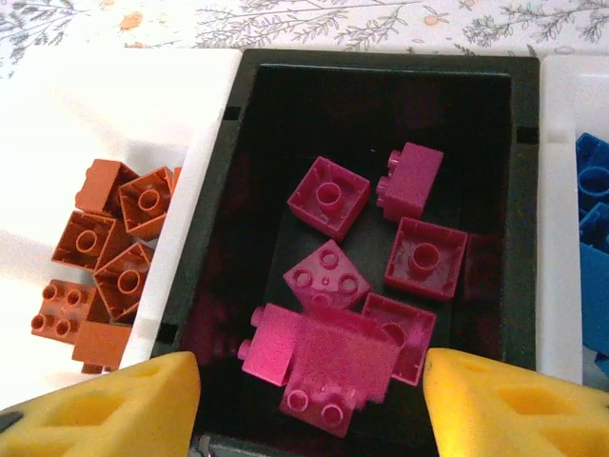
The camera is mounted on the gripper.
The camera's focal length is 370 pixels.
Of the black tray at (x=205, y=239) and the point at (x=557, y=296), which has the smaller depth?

Looking at the black tray at (x=205, y=239) and the point at (x=557, y=296), the camera sits closer to the point at (x=557, y=296).

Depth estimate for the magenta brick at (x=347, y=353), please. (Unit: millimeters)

The magenta brick at (x=347, y=353) appears at a camera distance of 160 mm.

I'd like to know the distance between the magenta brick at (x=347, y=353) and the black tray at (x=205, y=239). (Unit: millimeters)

The direct distance between the magenta brick at (x=347, y=353) and the black tray at (x=205, y=239) works out to 78 mm.

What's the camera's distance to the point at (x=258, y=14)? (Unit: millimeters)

The distance between the lens and the point at (x=258, y=14) is 278 mm.

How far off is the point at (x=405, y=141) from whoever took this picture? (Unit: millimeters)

The depth at the point at (x=405, y=141) is 187 mm.

